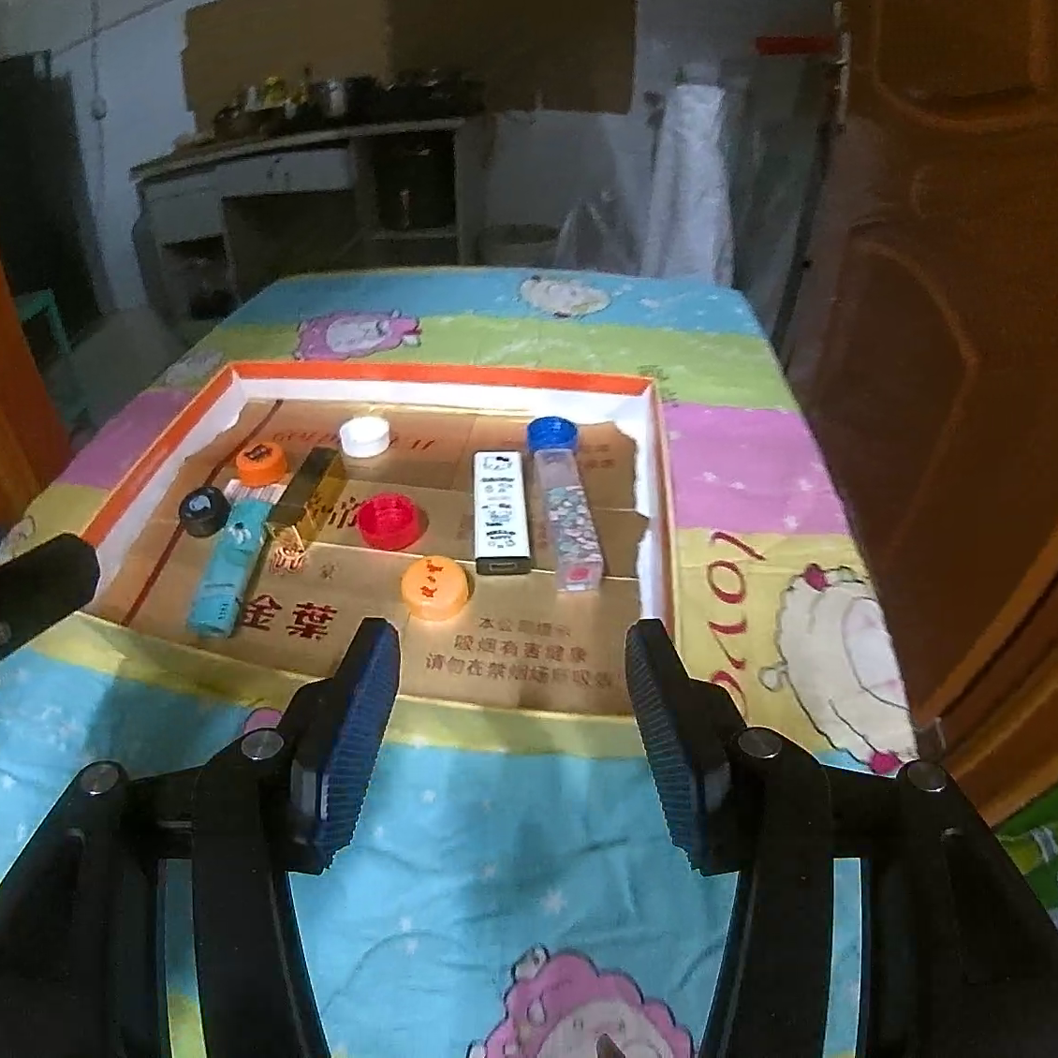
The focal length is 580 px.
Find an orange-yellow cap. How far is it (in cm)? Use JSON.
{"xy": [435, 586], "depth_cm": 25.0}
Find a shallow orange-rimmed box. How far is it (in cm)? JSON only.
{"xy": [457, 388], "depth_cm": 37.1}
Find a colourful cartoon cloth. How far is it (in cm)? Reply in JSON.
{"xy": [508, 903], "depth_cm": 15.7}
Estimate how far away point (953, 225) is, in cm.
47.7
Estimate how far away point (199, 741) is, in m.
0.199
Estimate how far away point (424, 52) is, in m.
1.658
